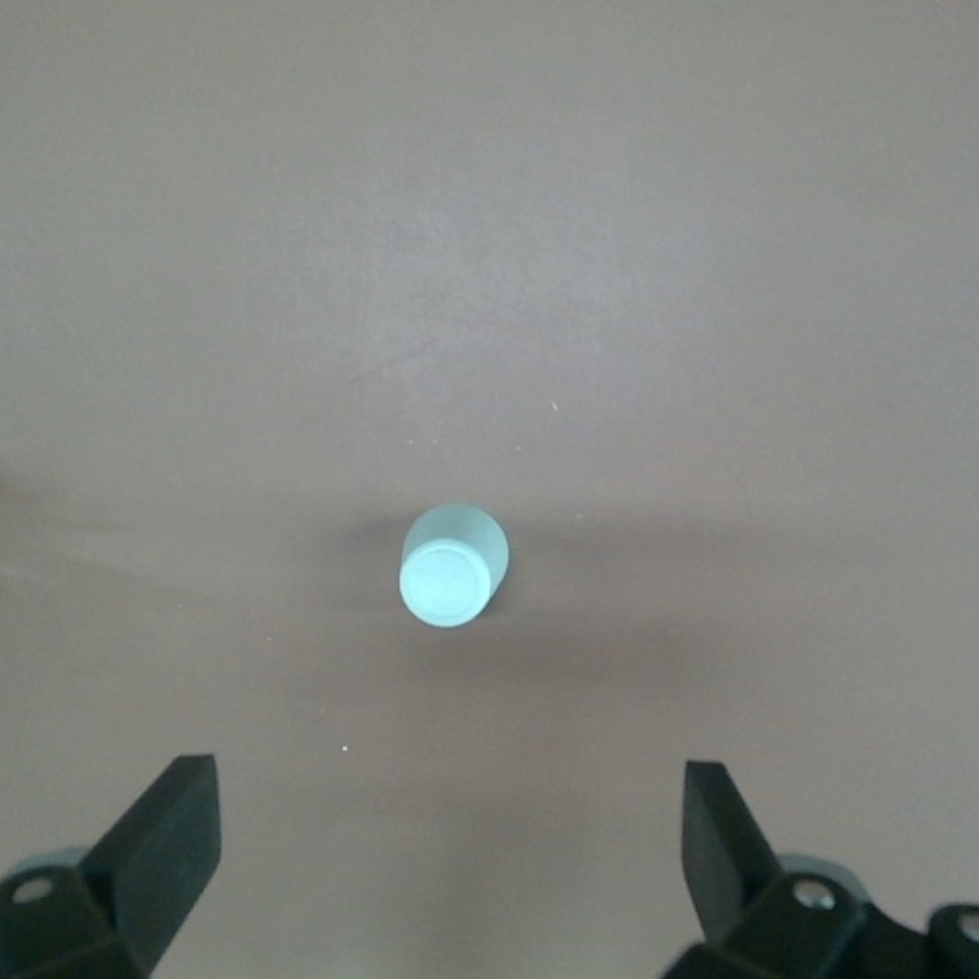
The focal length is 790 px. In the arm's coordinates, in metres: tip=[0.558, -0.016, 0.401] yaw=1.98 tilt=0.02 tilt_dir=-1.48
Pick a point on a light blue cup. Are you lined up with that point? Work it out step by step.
Light blue cup: at (457, 551)
Spot straight below the gripper: (501, 513)
Error right in the picture ≈ -0.024 m
Error up in the picture ≈ -0.011 m
Picture right, in the arm's axes = (cos(yaw), sin(yaw)) = (cos(1.98), sin(1.98)) = (-0.398, 0.917)
Picture up, in the arm's axes = (-sin(yaw), cos(yaw)) = (-0.917, -0.398)
Move = error right · picture right + error up · picture up = -0.024 · (-0.398, 0.917) + (-0.011) · (-0.917, -0.398) = (0.020, -0.018) m
Goal = tip + move = (0.558, -0.016) + (0.020, -0.018) = (0.578, -0.034) m
Length of the move = √(0.020² + (-0.018)²) = 0.027 m
Lined up (within 0.02 m)? 0.027 ≥ 0.02, so no
